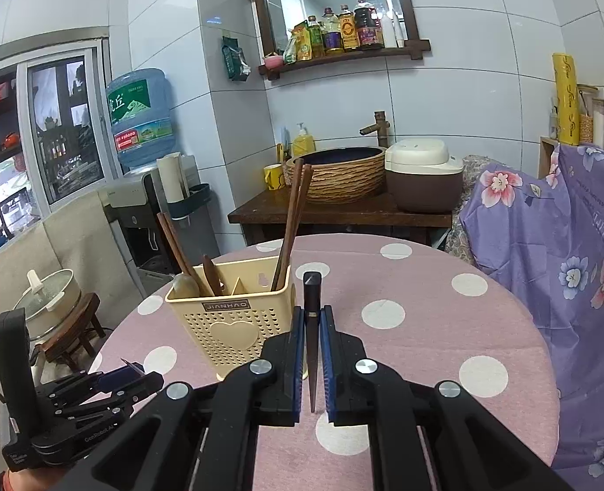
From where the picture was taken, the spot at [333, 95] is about 107 cm away.
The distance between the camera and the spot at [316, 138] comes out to 120 cm.
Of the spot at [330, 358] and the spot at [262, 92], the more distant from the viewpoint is the spot at [262, 92].
